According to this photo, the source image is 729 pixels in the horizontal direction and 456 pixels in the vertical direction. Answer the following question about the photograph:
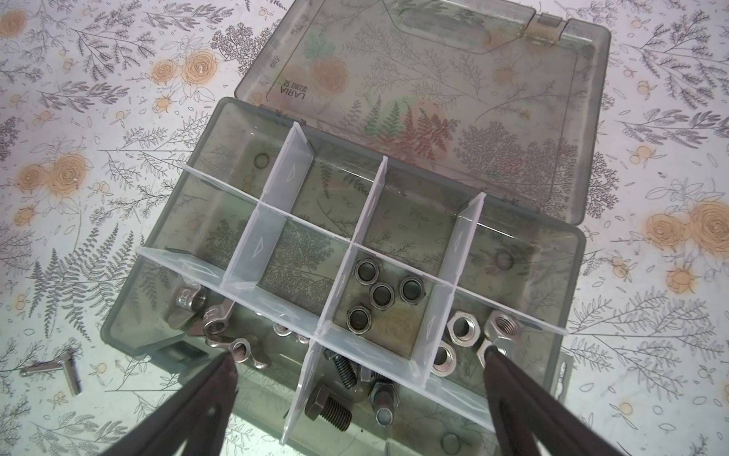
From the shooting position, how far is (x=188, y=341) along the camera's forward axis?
21.7 cm

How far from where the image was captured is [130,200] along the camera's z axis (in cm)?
26.0

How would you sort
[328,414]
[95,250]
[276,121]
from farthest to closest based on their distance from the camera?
1. [95,250]
2. [276,121]
3. [328,414]

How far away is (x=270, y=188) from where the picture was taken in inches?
7.53

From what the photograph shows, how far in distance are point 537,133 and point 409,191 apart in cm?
13.3

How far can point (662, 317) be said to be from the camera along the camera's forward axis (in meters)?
0.21

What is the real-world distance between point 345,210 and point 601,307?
0.750 feet

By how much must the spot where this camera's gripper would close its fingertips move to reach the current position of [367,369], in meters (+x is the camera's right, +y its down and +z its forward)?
(0.005, 0.051, 0.096)

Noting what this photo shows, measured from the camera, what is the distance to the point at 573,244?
0.18m

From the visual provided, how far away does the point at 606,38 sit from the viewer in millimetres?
240

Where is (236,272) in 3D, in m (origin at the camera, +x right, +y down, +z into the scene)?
(-0.091, 0.033, 0.189)

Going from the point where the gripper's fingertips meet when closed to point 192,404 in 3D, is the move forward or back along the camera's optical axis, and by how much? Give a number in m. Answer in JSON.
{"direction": "back", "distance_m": 0.023}

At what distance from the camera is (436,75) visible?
26.1 centimetres

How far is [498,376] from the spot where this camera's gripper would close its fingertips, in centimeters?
4.7

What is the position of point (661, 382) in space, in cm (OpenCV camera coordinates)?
(23.4, 11.5, 19.8)

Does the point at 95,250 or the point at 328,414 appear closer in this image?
the point at 328,414

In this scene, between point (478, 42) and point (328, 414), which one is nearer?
point (328, 414)

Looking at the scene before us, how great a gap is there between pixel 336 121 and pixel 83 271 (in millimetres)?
283

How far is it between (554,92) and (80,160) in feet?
1.61

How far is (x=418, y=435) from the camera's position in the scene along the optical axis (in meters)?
0.20

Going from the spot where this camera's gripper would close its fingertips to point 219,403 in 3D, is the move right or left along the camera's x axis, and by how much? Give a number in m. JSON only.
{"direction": "left", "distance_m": 0.048}

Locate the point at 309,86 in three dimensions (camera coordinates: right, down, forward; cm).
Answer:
(-5.3, -13.5, 26.9)

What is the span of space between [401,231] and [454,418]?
0.478ft

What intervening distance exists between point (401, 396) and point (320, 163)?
0.20 m

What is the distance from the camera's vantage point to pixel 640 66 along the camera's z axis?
24.9 centimetres

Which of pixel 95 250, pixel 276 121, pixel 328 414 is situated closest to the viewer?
pixel 328 414

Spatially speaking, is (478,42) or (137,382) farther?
(478,42)
